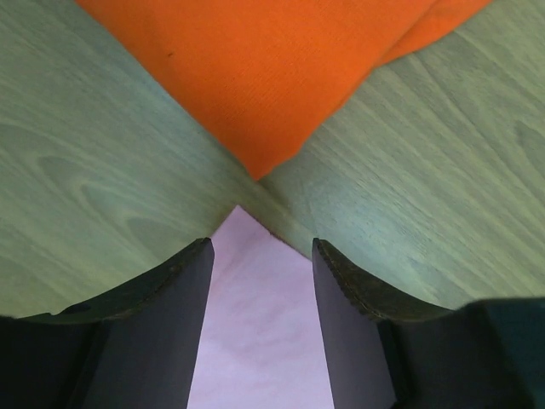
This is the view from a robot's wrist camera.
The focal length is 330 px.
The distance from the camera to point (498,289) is 20.2cm.
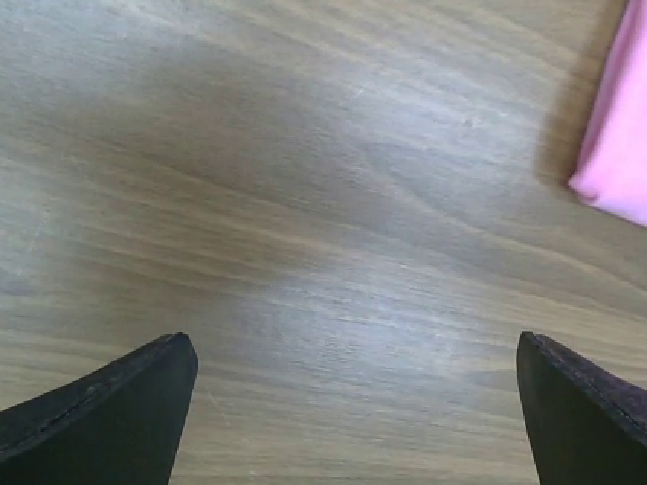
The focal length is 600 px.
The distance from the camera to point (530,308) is 22.0cm.
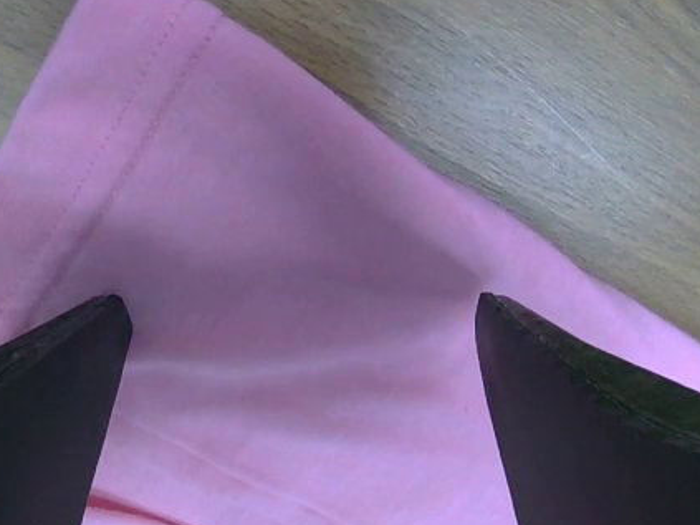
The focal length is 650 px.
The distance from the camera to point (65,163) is 13.5cm.
